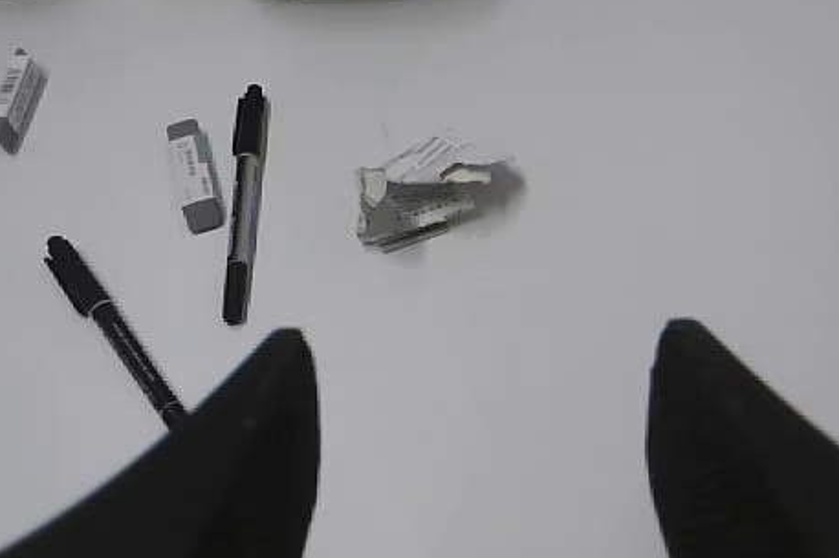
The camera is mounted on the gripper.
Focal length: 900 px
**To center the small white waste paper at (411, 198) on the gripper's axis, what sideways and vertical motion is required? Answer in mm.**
29mm left, then 92mm down

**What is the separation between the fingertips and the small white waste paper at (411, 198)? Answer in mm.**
~290mm

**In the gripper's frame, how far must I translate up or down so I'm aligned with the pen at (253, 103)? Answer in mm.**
69mm down

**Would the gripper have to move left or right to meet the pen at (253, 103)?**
left

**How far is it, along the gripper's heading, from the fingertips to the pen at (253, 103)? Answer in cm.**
~34.1cm

